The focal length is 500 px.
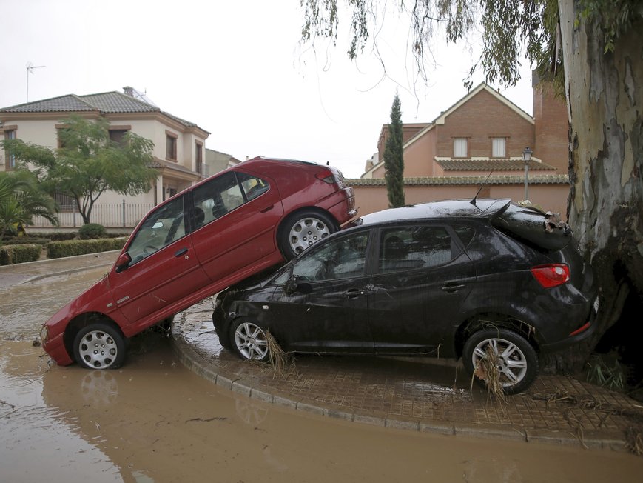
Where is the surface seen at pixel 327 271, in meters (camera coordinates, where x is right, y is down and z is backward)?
(0.06, 0.31, -5.16)

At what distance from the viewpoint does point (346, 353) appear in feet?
16.5

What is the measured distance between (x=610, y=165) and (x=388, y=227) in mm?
2218

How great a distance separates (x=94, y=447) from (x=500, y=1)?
8713mm

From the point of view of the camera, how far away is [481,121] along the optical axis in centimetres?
3568

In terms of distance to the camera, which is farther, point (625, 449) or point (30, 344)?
point (30, 344)

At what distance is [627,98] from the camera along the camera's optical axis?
465cm

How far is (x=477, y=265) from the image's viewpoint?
447cm

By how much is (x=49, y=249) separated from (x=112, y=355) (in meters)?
13.9

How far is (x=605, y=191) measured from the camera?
4.86 meters

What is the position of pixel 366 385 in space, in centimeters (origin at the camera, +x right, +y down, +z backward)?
(46, 145, -500)

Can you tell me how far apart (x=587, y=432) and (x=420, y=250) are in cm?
200

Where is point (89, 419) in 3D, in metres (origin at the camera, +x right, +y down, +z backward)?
(-2.14, 1.65, -4.57)

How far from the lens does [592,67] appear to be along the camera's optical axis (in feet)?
15.8

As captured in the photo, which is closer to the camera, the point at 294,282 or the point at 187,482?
the point at 187,482

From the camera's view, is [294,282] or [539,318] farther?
[294,282]

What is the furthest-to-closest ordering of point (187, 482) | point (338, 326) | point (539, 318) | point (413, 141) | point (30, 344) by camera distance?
point (413, 141) → point (30, 344) → point (338, 326) → point (539, 318) → point (187, 482)

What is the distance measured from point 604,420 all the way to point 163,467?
3.48 metres

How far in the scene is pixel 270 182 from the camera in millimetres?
5714

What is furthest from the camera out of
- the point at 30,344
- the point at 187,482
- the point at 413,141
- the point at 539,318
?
the point at 413,141

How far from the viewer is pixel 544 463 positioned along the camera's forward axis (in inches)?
141

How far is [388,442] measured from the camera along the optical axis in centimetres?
395

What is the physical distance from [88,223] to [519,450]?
78.8ft
